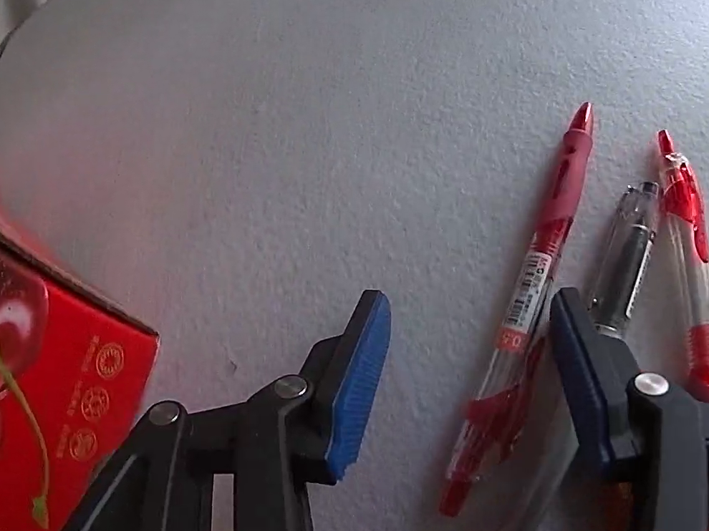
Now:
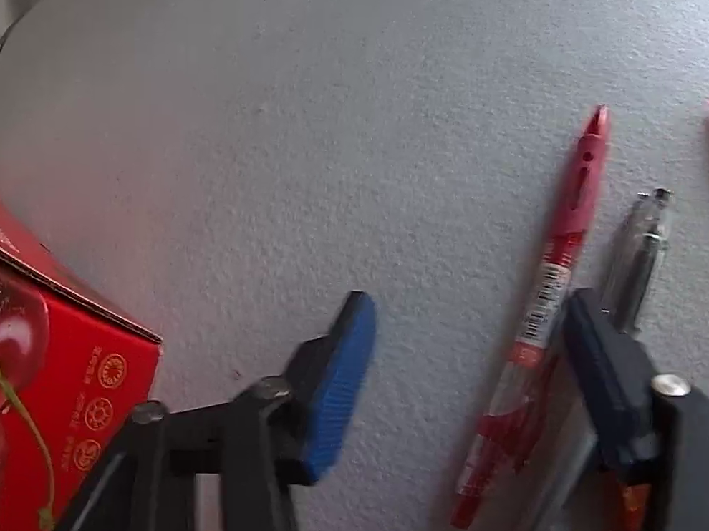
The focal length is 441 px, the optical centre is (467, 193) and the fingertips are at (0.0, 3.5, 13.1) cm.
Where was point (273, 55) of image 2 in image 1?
[271, 58]
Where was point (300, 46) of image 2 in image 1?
[297, 49]
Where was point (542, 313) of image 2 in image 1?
[526, 299]
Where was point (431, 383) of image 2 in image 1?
[423, 372]
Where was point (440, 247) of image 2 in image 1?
[432, 239]
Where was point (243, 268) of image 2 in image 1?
[239, 261]
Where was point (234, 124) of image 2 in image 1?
[232, 123]
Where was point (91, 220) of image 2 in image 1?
[91, 221]
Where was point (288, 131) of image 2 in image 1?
[284, 130]
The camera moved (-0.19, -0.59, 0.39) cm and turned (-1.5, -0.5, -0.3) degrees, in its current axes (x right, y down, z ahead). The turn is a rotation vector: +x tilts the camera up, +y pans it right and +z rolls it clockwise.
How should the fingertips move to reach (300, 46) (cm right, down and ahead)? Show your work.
Match in image 1: (297, 49)
Lens distortion: large, but it mostly cancels out here
With the camera's turn undone = (297, 49) rotated by (1.5, 0.5, 0.3) degrees = (301, 36)
Disparity in y = 36 - 46 = -10 px
Pixels from centre = 36 - 193 = -157 px
Depth = (focal length * move down - pixels from centre * move ahead) / disparity = (441 * (-0.59) - (-157) * 0.39) / (-10) = (-260.19 - (-61.23)) / (-10) = -198.96 / (-10) = 19.9 cm
Right of the camera: about -8.3 cm
Down from the camera: about -7.3 cm
Offset = (right, down, depth) - fingertips = (-8.3, -7.3, 19.9) - (0.0, 3.5, 13.1) = (-8.3, -10.8, 6.8) cm
Would the fingertips close on that exact spot? no
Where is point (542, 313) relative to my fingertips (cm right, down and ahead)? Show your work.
Match in image 1: (526, 299)
Lens distortion: small
With the camera's turn undone = (526, 299) rotated by (1.5, 0.5, 0.3) degrees = (529, 287)
Disparity in y = 287 - 313 = -26 px
Pixels from centre = 287 - 193 = 94 px
Depth = (focal length * move down - pixels from centre * move ahead) / disparity = (441 * (-0.59) - 94 * 0.39) / (-26) = (-260.19 - 36.66) / (-26) = -296.85 / (-26) = 11.4 cm
Right of the camera = (x - centre x) * depth / focal length = (542 - 467) * 11.4 / 441 = 1.9 cm
Down from the camera = (y - centre y) * depth / focal length = (313 - 193) * 11.4 / 441 = 3.1 cm
Offset = (right, down, depth) - fingertips = (1.9, 3.1, 11.4) - (0.0, 3.5, 13.1) = (1.9, -0.4, -1.7) cm
Would the fingertips close on that exact spot? maybe
